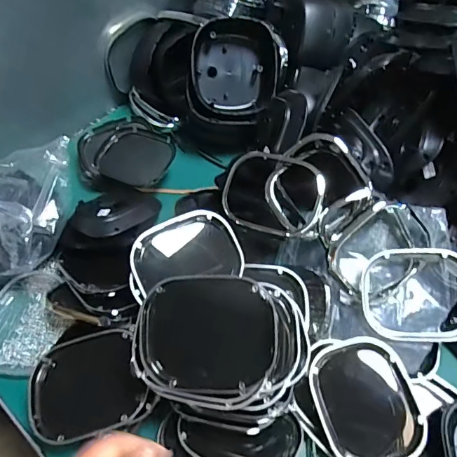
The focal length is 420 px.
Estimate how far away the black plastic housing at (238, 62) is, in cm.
72.7
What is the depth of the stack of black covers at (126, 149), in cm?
74.0
